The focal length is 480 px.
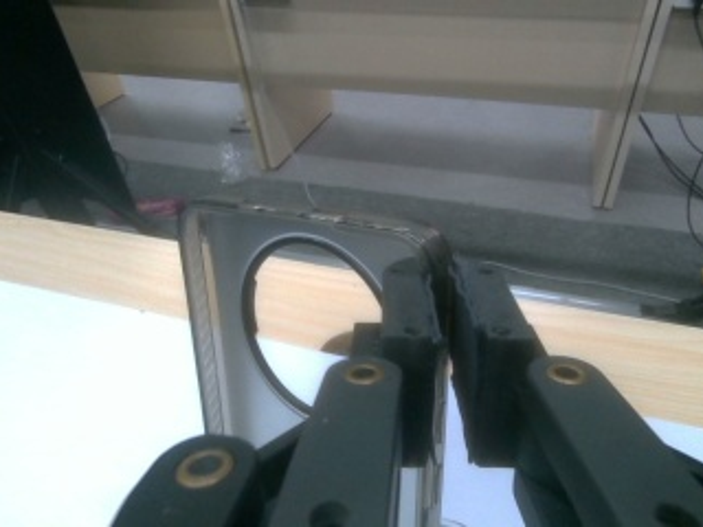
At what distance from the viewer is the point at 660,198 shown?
5.008 ft

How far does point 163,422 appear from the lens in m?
0.281

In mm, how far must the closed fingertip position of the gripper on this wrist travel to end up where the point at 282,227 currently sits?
38

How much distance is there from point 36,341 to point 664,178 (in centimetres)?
187.6

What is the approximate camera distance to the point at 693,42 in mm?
1112

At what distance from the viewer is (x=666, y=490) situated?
4.6cm

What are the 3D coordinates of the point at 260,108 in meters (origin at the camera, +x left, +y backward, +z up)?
(0.313, -1.693, 0.539)

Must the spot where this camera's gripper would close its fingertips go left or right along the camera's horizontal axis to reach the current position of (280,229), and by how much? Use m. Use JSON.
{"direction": "left", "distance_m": 0.035}

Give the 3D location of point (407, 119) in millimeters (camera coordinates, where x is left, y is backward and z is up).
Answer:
(-257, -2147, 651)

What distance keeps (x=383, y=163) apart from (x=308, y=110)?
40.5 centimetres

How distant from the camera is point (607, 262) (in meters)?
1.322

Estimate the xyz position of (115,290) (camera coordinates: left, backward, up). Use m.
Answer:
(0.188, -0.399, -0.022)

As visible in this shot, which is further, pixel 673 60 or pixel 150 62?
pixel 150 62

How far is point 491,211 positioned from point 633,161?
65.6cm

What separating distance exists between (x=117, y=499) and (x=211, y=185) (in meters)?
1.682

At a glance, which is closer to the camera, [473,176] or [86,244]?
[86,244]

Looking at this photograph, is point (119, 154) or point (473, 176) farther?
point (119, 154)

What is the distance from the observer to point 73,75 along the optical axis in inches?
48.17

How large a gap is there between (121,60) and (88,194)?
607 millimetres

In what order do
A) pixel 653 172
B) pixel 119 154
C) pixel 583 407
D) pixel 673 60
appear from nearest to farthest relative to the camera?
pixel 583 407
pixel 673 60
pixel 653 172
pixel 119 154

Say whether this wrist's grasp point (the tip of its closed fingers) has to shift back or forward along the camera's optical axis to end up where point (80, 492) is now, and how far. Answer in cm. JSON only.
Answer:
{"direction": "forward", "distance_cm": 14.4}

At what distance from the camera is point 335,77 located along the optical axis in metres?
1.560

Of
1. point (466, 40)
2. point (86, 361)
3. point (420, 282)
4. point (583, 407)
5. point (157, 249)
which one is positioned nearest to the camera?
point (583, 407)

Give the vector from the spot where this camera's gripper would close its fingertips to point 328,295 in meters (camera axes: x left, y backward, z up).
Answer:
(0.036, -0.260, -0.018)

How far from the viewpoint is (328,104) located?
7.109 ft

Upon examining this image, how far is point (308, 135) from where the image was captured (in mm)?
2034

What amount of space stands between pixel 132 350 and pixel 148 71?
171.0 cm
